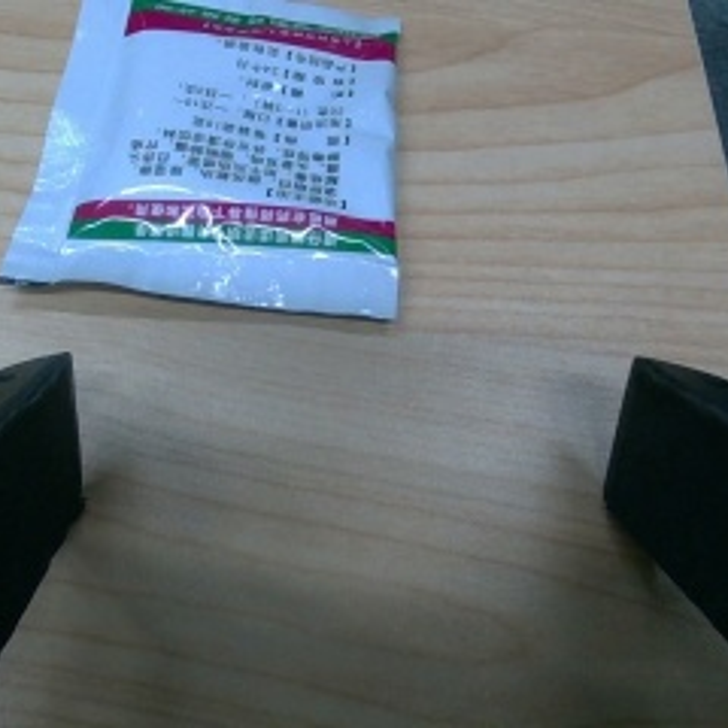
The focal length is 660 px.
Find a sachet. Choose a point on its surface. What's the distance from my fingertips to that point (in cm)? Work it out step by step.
Where the fingertips would meet: at (330, 401), depth ≈ 11.2 cm
Sachet: at (219, 153), depth ≈ 12.5 cm
Ahead = object depth - fingertip depth = 12.5 - 11.2 = 1.3 cm
Right of the fingertips ≈ -2.0 cm
Down from the fingertips ≈ -4.6 cm
Total distance = sqrt(ahead^2 + right^2 + down^2) = sqrt(1.3^2 + (-2.0)^2 + (-4.6)^2) = 5.2 cm
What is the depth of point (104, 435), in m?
0.107
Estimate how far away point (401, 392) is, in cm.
11.0
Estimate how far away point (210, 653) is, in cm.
9.2
